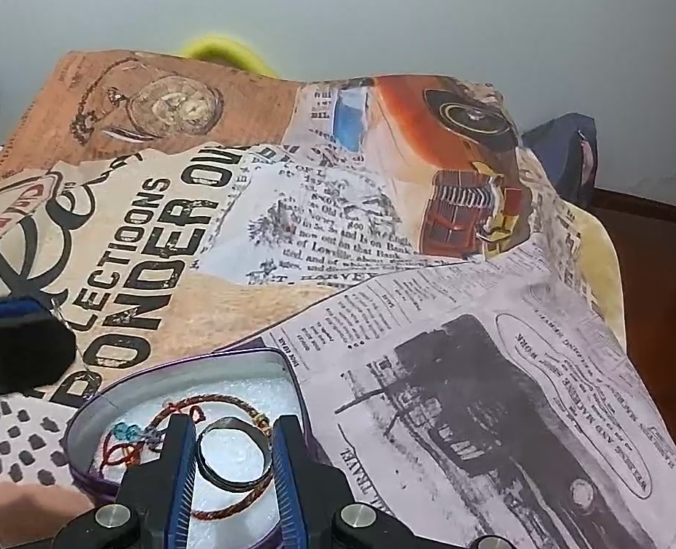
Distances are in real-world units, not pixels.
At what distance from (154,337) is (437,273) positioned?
18.3 cm

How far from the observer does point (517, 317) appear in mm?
252

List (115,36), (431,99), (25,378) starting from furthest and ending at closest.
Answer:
(115,36)
(431,99)
(25,378)

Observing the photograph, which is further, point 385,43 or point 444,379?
point 385,43

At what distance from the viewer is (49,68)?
3.984 ft

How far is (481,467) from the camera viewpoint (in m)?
0.175

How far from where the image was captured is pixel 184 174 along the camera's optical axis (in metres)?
0.351

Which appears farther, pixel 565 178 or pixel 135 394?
pixel 565 178

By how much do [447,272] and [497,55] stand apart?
1270mm

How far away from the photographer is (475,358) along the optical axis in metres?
0.227

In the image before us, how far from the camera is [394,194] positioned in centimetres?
38.3

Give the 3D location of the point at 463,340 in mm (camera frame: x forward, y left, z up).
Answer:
(237, -69, -34)

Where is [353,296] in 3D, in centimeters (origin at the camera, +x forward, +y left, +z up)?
(26.5, -0.9, -1.3)

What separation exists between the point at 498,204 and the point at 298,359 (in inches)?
10.63

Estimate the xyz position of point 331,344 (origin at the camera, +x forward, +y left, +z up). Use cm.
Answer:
(23.4, 0.3, -3.6)

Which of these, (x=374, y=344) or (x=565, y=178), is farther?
(x=565, y=178)

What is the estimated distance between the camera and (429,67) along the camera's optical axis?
1302 mm

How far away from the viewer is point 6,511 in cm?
13.7

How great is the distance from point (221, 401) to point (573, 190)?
1323mm

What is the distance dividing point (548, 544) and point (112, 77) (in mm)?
703

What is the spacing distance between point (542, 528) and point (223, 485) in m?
0.130

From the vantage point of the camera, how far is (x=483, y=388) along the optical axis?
0.212 meters

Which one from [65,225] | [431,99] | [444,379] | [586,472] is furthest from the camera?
[431,99]
